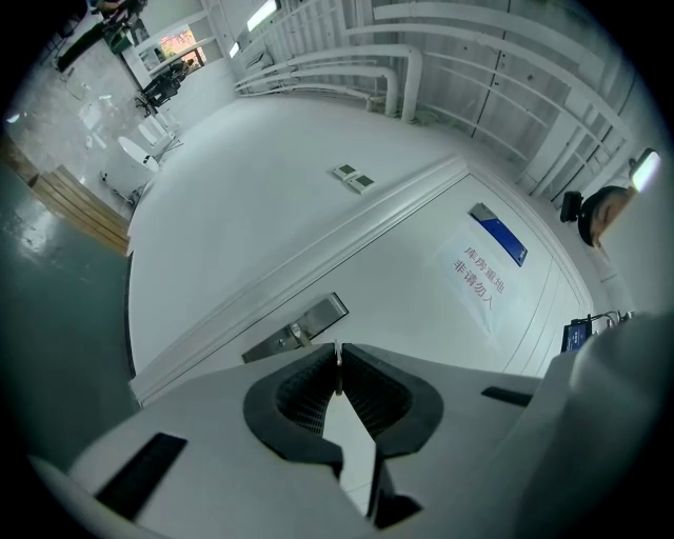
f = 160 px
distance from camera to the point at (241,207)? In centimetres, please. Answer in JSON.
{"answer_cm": 62.8}
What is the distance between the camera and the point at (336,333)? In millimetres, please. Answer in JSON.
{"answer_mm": 399}
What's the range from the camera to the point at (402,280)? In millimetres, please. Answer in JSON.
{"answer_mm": 431}
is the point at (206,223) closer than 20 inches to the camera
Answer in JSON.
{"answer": false}
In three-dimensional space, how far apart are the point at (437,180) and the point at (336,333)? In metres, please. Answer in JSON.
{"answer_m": 0.703}
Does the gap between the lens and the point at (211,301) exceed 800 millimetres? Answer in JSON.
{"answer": false}
